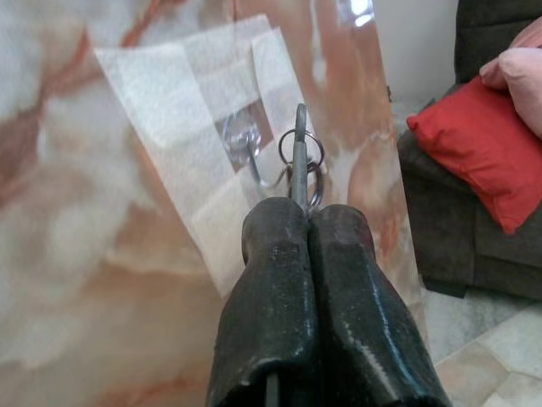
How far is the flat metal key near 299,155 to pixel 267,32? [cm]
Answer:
About 7 centimeters.
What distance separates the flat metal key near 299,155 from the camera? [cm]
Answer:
About 15 centimeters.
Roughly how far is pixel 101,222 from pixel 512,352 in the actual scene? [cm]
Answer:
About 111 centimeters.
